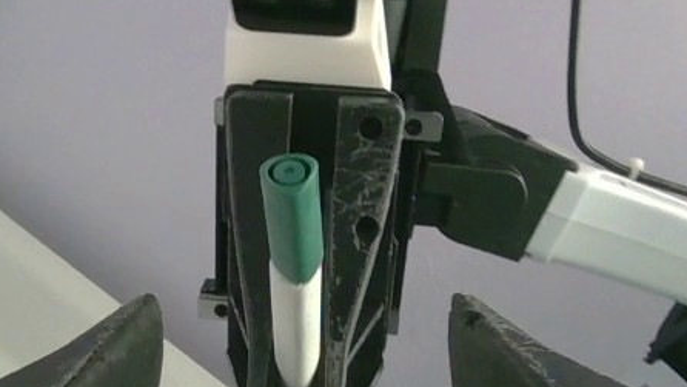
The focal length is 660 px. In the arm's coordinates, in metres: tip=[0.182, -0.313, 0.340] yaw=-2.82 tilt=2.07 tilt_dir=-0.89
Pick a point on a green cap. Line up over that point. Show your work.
Green cap: at (287, 173)
Going straight down, the gripper lands at: (304, 312)
Error right in the image ~ -0.021 m
Error up in the image ~ -0.005 m (measured in the arm's xy plane; from this camera angle, the point appears above the landing spot)
Image right, in the arm's axes = (cos(yaw), sin(yaw)) = (cos(-2.82), sin(-2.82)) = (-0.949, -0.316)
Image up, in the arm's axes = (-sin(yaw), cos(yaw)) = (0.316, -0.949)
Move = error right * image right + error up * image up = -0.021 * (-0.949, -0.316) + (-0.005) * (0.316, -0.949) = (0.018, 0.011) m
Target = tip + move = (0.182, -0.313) + (0.018, 0.011) = (0.200, -0.302) m
Length of the move = sqrt(0.018**2 + 0.011**2) = 0.021 m
Lined up before the move (within 0.02 m)? 0.021 >= 0.02, so no
